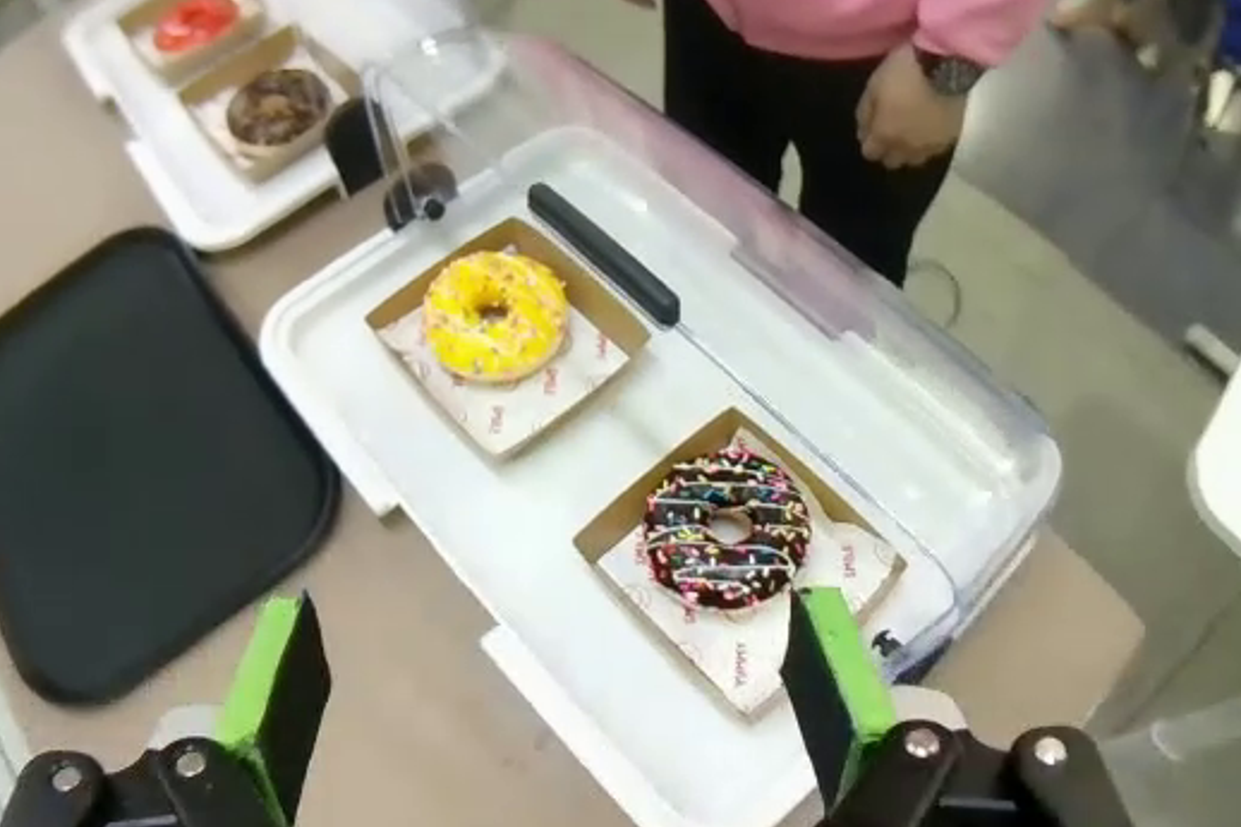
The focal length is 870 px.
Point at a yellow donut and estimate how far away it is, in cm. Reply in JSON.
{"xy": [494, 308], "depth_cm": 56.0}
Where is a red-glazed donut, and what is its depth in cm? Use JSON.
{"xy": [202, 17], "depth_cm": 79.1}
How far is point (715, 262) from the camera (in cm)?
56.1
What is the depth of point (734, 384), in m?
0.527
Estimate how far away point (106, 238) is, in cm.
68.0
